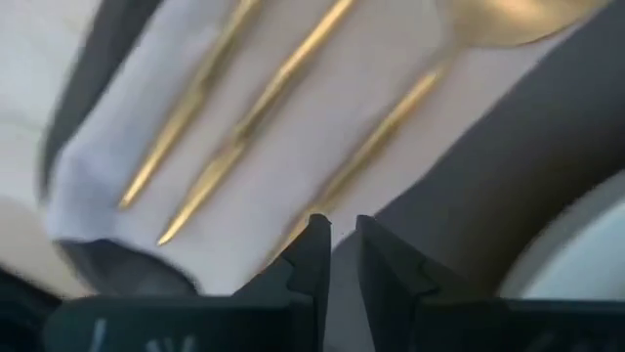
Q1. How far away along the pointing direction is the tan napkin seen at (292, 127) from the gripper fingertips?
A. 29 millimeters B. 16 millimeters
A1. A

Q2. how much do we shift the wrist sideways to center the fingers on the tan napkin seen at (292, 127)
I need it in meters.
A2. 0.019 meters left.

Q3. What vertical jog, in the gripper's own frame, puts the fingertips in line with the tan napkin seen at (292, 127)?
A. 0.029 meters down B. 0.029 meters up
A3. B

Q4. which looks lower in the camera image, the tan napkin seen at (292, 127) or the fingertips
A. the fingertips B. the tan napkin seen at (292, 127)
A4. A

